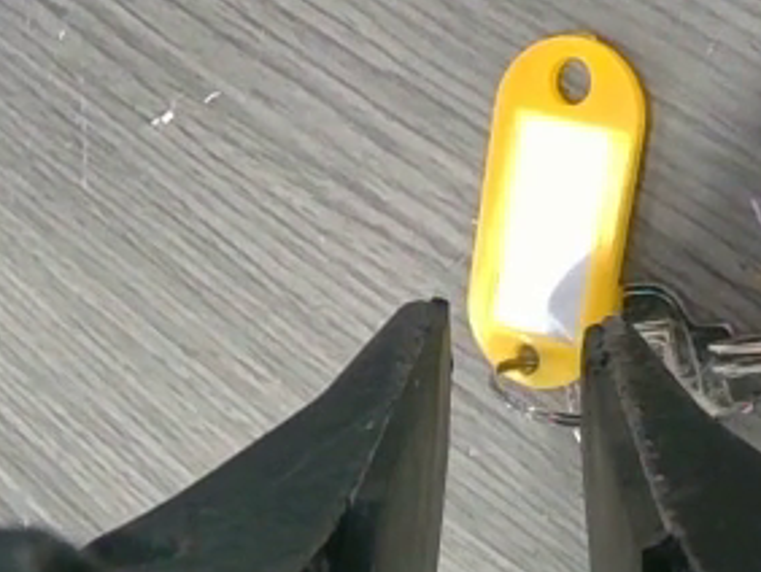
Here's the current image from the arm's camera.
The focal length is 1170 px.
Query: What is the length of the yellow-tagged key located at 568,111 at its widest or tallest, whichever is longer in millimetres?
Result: 47 mm
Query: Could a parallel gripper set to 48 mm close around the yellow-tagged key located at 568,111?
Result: Yep
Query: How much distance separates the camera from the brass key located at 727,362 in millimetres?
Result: 152 mm
